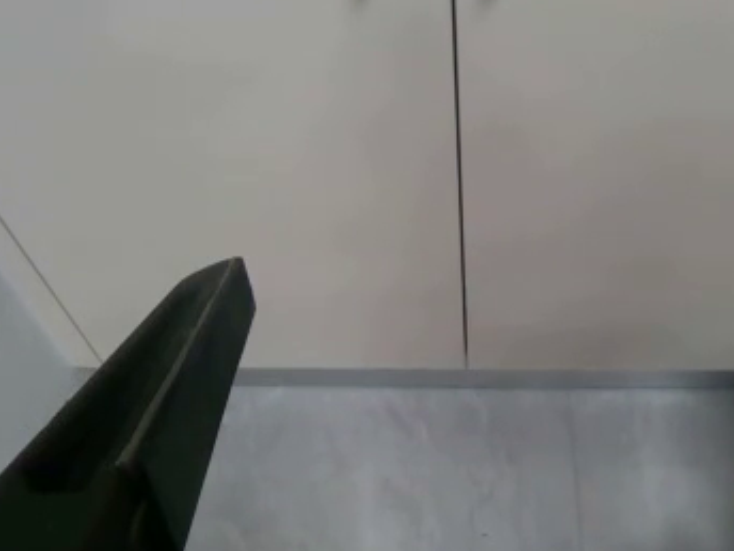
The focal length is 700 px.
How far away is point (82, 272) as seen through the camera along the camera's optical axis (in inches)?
28.82

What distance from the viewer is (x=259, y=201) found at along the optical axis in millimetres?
630

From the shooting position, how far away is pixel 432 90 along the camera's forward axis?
0.52m

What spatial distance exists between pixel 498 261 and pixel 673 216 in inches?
6.48

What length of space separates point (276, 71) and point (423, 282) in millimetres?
252

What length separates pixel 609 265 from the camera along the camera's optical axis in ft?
2.09

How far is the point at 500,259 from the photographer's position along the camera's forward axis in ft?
2.13

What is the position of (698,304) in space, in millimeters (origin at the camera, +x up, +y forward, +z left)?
(-29, 662, -337)

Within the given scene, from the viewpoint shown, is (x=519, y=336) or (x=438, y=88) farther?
(x=519, y=336)

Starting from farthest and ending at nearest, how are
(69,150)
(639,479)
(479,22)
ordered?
(639,479)
(69,150)
(479,22)

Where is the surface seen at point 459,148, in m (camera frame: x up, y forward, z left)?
(0.102, 0.559, -0.077)

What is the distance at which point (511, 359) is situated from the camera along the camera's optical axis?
2.517ft

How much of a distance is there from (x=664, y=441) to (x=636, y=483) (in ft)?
0.24

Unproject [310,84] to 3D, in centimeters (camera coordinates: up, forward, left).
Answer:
(14.2, 53.4, 3.9)

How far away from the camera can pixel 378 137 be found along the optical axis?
0.56 meters

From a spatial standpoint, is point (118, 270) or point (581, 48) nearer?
point (581, 48)

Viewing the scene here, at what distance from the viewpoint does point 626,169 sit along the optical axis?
552 millimetres

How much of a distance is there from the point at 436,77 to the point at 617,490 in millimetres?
550

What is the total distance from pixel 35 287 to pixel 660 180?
0.62 metres

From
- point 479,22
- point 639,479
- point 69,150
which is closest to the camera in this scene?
point 479,22

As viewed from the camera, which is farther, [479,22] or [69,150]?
[69,150]

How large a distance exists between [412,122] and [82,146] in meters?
0.28

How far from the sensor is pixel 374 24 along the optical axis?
49.0cm
